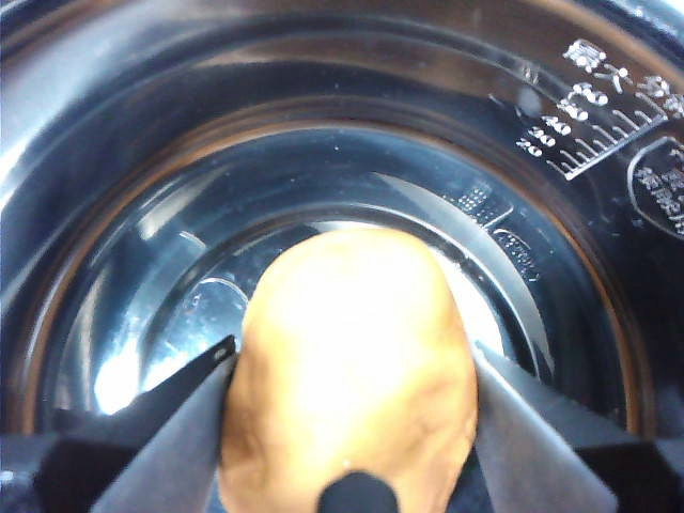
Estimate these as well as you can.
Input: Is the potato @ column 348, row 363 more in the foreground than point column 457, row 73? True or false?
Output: True.
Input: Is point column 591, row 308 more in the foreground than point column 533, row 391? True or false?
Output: False.
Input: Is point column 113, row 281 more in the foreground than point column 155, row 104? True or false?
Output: False.
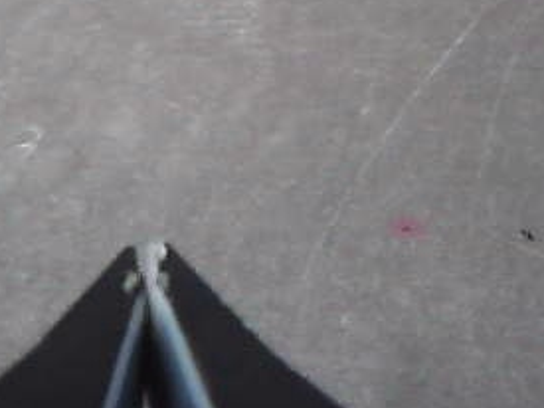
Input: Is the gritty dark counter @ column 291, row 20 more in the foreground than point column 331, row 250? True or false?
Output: False.
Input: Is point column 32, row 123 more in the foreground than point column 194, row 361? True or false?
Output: False.
